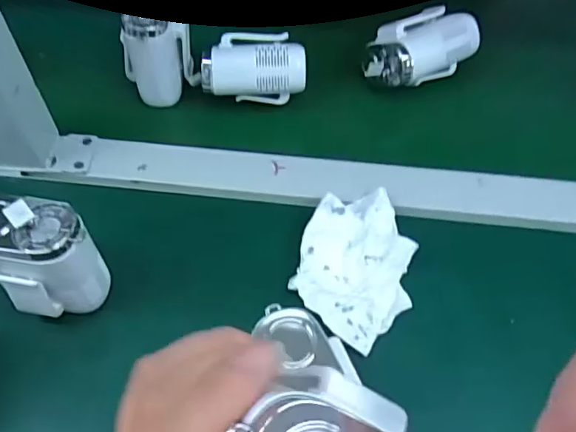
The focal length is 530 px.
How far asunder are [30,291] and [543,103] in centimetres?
46.2

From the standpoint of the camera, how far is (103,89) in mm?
456

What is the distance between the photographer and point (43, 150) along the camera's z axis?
398 millimetres

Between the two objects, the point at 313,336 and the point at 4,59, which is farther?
the point at 4,59

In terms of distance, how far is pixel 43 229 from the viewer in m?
0.291

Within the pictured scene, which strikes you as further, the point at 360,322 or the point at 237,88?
the point at 237,88

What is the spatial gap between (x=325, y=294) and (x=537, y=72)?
1.022ft

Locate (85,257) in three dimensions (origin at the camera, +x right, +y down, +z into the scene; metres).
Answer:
(-0.123, 0.025, 0.315)

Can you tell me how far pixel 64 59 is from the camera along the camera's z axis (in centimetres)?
48.1

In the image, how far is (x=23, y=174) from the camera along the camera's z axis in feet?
1.337

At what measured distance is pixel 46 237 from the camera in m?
0.291

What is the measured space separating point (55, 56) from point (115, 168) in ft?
0.514

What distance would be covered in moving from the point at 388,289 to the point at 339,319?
1.62 inches

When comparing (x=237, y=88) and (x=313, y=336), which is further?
(x=237, y=88)

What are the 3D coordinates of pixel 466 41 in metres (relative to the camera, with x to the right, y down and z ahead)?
(0.150, -0.146, 0.448)

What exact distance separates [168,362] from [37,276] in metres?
0.176

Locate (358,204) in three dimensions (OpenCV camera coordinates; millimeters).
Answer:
(54, -9, 404)

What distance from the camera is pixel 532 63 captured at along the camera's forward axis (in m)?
0.495

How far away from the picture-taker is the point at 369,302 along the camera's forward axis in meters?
0.352

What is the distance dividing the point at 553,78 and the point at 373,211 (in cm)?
24.5

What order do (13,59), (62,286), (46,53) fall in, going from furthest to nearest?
(46,53) → (13,59) → (62,286)

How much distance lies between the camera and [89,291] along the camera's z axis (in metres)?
0.327

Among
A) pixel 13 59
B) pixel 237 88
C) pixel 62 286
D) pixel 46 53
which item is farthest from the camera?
pixel 46 53
